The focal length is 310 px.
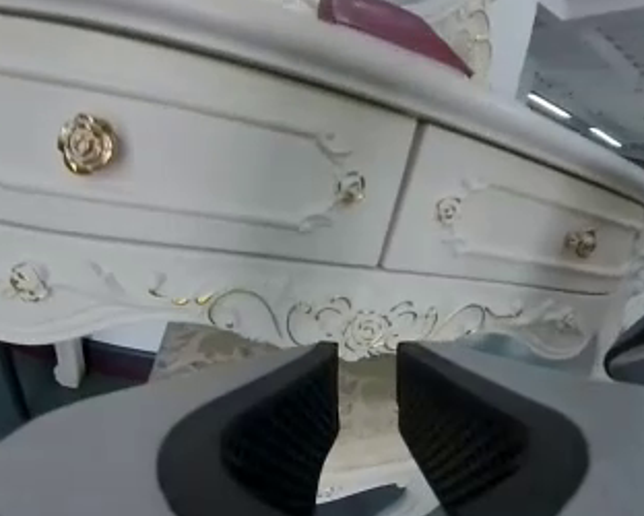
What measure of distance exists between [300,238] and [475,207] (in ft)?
0.480

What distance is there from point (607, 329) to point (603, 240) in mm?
214

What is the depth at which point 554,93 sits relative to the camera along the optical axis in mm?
4211

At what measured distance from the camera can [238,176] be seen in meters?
0.189

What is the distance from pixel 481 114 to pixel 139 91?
0.222 meters

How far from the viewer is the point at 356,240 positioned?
0.755ft

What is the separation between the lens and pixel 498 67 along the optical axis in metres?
0.563

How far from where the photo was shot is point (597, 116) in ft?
14.687

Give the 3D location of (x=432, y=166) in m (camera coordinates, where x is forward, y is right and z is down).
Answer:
(0.215, 0.082, -0.068)

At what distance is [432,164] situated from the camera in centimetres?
21.5

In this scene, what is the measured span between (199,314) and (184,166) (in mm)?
105

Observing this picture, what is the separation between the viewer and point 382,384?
1.270ft

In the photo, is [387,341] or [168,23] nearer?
[168,23]

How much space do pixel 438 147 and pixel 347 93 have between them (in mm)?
81

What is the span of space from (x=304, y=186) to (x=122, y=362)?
0.787 metres

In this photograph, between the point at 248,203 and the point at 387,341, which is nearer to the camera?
the point at 248,203

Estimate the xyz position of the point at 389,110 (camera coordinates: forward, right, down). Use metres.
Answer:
(0.192, 0.045, -0.100)

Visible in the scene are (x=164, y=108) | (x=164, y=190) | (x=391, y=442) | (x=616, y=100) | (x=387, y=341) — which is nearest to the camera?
(x=164, y=108)

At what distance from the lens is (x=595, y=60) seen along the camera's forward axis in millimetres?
2496

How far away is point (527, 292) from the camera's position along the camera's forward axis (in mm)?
283

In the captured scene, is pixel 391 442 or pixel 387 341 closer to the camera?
pixel 387 341

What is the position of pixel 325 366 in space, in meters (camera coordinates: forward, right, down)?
(0.108, 0.001, 0.037)

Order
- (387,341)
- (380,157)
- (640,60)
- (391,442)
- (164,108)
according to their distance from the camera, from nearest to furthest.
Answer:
(164,108) → (380,157) → (387,341) → (391,442) → (640,60)
